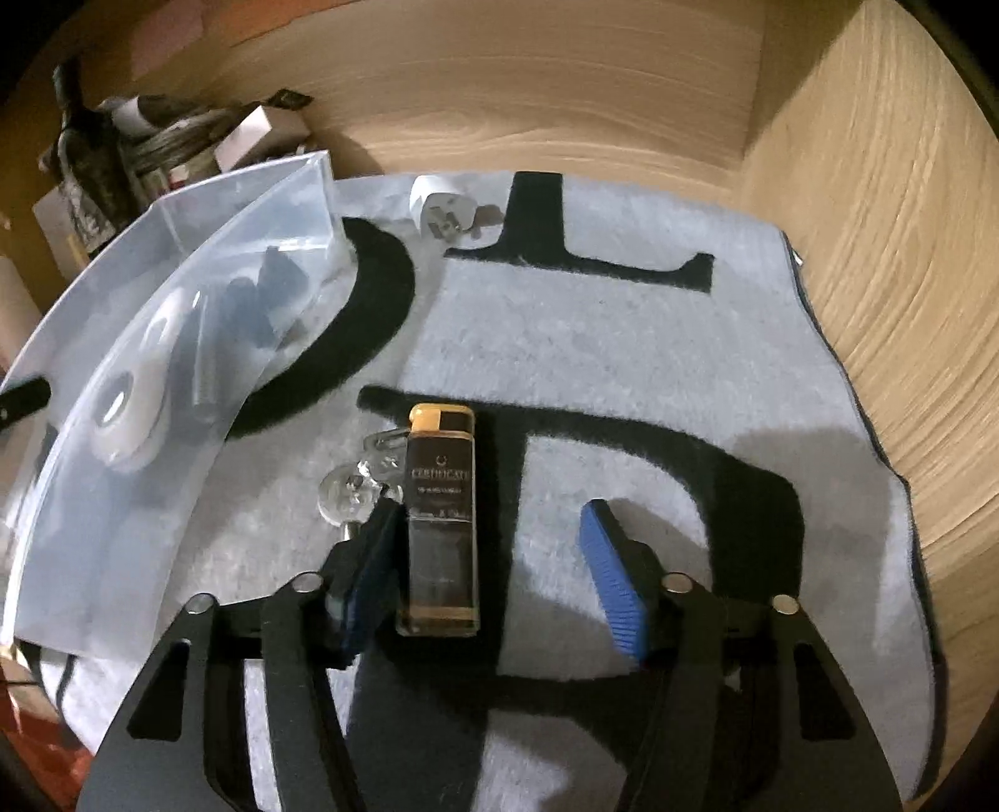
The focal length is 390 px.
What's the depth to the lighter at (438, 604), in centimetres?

9.7 centimetres

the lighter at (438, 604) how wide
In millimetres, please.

20 millimetres

